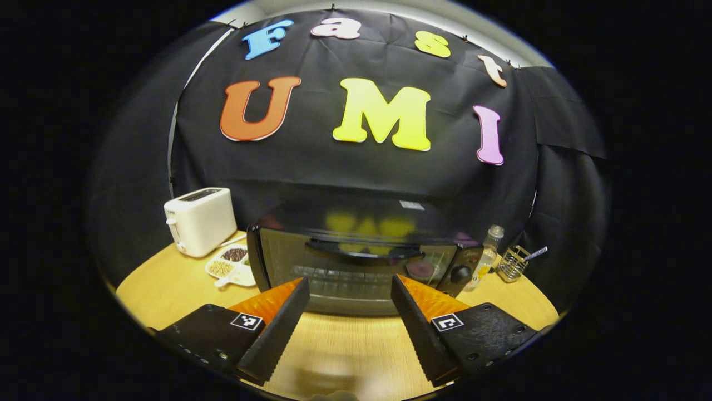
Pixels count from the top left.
how far between the small bottle seen at (489, 244) and the surface at (431, 104)
[A] 274 millimetres
[B] 556 millimetres
[C] 2282 millimetres
[D] 1126 millimetres
B
need distance the surface at (284, 271) to the surface at (346, 331)
[A] 93 millimetres
[B] 277 millimetres
[C] 160 millimetres
C
the depth at the surface at (316, 245)?
[A] 194 millimetres
[B] 100 millimetres
A
Which is farther from the spot the photo was taken from, the small bottle seen at (489, 244) or the surface at (346, 331)?
[A] the small bottle seen at (489, 244)
[B] the surface at (346, 331)
A
What's the depth of the surface at (391, 156) in this frame?
[A] 1212 millimetres
[B] 2664 millimetres
[C] 552 millimetres
[D] 251 millimetres
C
How far away from the viewer does the surface at (284, 271) sit?
[A] 332 millimetres
[B] 223 millimetres
B
Check if the surface at (431, 104) is closer to camera than the surface at (222, 210).
[A] No
[B] Yes
A
From this vantage point, how far off is the surface at (245, 269)?
[A] 96 millimetres
[B] 315 millimetres
[C] 174 millimetres
[D] 573 millimetres
B
